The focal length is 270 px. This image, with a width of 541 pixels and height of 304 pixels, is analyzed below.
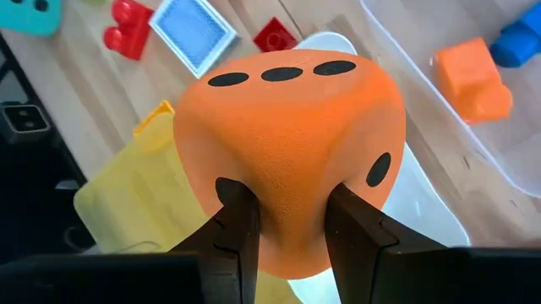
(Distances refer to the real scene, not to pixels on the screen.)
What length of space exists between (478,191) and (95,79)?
0.461 meters

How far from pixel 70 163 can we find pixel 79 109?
85 mm

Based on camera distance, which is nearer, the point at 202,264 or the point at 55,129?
the point at 202,264

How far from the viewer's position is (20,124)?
36.5 centimetres

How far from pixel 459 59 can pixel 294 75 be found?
0.583 ft

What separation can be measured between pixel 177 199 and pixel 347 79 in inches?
12.06

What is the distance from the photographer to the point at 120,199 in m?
0.386

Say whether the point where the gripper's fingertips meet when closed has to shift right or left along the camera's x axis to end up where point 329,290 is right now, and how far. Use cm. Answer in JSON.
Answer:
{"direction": "right", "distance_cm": 3.8}

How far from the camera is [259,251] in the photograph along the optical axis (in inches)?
4.07

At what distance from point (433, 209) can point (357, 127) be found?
0.707 ft

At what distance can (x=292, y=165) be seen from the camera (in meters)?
0.082

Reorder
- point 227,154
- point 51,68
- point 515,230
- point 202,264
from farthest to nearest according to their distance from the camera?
point 51,68 → point 515,230 → point 227,154 → point 202,264

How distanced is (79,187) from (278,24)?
37.2 cm

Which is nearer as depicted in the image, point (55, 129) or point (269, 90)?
point (269, 90)

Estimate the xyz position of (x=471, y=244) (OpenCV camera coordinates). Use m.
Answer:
(0.188, 0.087, 0.254)

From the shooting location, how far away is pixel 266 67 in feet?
0.397

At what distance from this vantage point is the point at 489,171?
0.795ft

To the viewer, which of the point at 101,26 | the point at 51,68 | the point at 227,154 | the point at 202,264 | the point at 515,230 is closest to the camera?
the point at 202,264

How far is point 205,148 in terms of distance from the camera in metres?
0.101

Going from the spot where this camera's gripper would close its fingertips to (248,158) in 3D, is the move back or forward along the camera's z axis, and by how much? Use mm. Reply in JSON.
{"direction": "back", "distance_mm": 24}

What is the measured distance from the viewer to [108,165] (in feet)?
0.968

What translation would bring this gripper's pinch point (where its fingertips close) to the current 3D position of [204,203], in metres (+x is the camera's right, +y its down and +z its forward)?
(-0.040, 0.005, 0.016)

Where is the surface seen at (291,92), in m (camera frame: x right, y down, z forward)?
(0.007, -0.020, 0.095)

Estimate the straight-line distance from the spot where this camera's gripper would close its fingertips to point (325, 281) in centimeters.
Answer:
14.9

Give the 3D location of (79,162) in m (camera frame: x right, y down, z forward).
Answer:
(-0.281, 0.017, 0.403)

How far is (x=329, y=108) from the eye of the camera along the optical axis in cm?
8.6

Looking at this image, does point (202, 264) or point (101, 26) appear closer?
point (202, 264)
